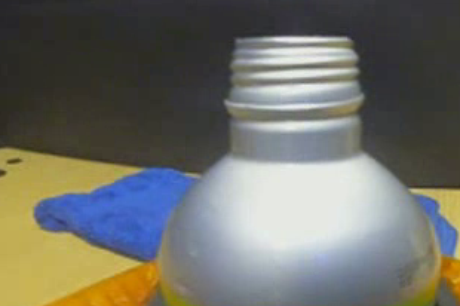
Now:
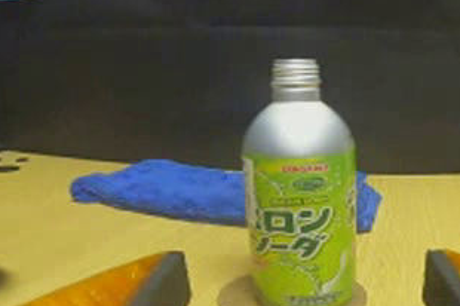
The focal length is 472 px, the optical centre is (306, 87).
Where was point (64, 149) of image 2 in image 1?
[64, 147]
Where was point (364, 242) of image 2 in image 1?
out of view
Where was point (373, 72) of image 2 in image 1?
[449, 51]
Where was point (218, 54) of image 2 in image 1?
[233, 31]
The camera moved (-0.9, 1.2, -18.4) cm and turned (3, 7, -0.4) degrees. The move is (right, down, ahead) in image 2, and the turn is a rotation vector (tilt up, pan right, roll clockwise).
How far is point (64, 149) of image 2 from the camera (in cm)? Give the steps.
In image 1: (64, 147)
Lens distortion: too large to triangulate
Depth ~ 72.0 cm
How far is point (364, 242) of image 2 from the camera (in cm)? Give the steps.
In image 1: out of view, so can't triangulate
Depth ~ 41.7 cm
